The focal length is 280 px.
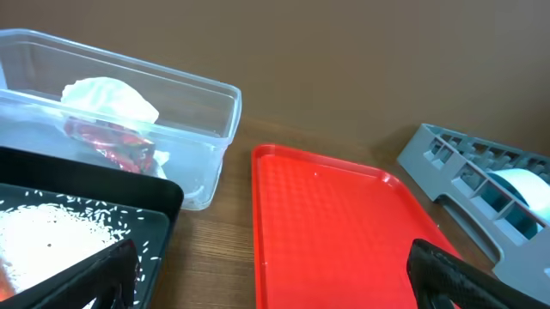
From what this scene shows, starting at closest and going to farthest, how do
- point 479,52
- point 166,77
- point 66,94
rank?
point 66,94, point 166,77, point 479,52

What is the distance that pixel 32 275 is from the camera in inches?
8.50

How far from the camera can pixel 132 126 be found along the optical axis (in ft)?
0.874

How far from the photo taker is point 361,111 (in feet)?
2.054

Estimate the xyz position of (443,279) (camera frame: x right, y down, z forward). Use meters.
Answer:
(0.046, 0.034, 0.076)

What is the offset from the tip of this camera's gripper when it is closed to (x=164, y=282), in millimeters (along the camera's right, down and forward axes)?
(-100, 83, 157)

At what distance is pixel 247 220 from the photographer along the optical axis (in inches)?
13.79

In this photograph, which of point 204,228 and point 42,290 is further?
point 204,228

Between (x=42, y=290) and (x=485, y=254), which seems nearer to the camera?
(x=42, y=290)

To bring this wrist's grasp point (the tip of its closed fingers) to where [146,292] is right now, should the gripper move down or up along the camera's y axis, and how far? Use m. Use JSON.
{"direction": "down", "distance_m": 0.084}

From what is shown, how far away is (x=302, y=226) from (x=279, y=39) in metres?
0.361

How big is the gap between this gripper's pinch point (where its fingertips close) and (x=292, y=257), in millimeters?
240

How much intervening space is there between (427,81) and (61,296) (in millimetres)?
681

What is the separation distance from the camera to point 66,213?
0.903ft

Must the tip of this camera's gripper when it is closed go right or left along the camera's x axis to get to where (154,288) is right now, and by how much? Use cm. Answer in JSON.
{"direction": "left", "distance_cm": 10.4}

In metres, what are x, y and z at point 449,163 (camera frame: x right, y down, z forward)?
(0.330, 0.016, 0.527)

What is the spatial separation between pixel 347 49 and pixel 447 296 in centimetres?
54.9

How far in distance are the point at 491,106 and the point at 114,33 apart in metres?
0.816

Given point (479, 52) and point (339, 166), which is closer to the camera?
point (339, 166)

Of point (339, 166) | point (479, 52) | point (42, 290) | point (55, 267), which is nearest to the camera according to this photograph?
point (42, 290)

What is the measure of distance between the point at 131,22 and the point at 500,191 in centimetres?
68.6

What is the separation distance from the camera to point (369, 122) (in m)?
0.643

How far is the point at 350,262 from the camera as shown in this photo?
0.339 metres

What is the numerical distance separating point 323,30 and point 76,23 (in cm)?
45.6

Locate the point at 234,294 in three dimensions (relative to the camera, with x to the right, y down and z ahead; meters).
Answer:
(-0.039, 0.133, 0.263)

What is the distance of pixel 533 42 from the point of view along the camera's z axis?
1.853 ft

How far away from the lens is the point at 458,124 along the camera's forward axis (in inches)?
25.88
